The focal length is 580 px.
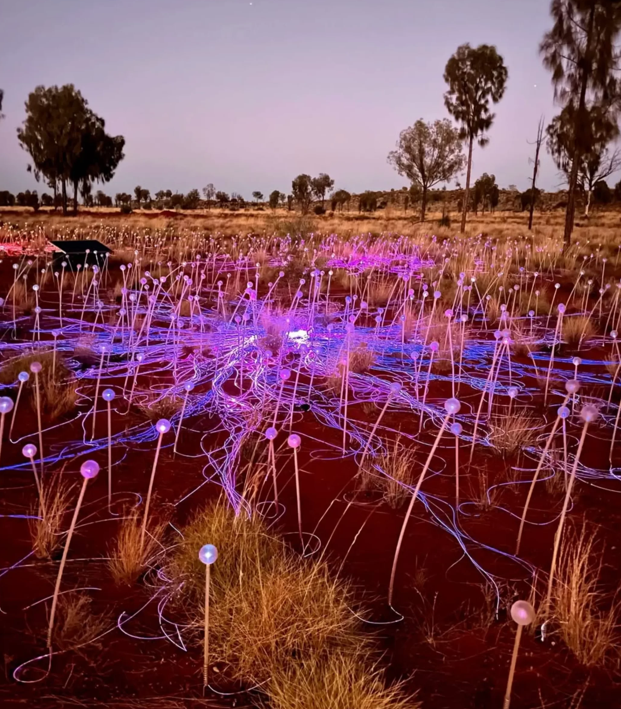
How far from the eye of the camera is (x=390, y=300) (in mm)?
8687

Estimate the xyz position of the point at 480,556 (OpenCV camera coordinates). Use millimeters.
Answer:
(781, 927, 2657)

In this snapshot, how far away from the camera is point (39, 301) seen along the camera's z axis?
7953 mm

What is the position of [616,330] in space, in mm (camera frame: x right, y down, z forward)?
(3325, -256, 6280)

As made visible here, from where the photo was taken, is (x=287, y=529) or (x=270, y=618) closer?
(x=270, y=618)

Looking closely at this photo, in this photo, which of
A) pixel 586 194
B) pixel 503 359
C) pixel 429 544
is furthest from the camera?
pixel 586 194

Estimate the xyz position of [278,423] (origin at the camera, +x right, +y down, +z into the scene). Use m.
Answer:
(-0.23, 0.50, 4.21)

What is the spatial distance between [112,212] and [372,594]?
42.2m

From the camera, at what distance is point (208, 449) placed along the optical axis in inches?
148

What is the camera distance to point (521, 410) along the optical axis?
4.57m

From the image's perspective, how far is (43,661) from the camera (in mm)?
1888

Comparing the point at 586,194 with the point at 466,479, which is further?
the point at 586,194

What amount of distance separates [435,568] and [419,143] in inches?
1153

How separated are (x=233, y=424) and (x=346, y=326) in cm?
251

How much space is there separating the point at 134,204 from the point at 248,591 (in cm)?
7569

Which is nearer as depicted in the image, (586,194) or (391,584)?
(391,584)

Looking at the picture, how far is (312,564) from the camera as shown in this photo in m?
2.49

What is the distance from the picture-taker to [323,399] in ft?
15.6

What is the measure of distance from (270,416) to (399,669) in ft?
8.18

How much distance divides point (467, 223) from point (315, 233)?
16.2m

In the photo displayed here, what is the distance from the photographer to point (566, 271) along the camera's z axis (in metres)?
11.6

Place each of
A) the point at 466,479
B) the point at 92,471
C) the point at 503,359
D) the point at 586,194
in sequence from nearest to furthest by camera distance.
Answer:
1. the point at 92,471
2. the point at 466,479
3. the point at 503,359
4. the point at 586,194

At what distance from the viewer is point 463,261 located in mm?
11902
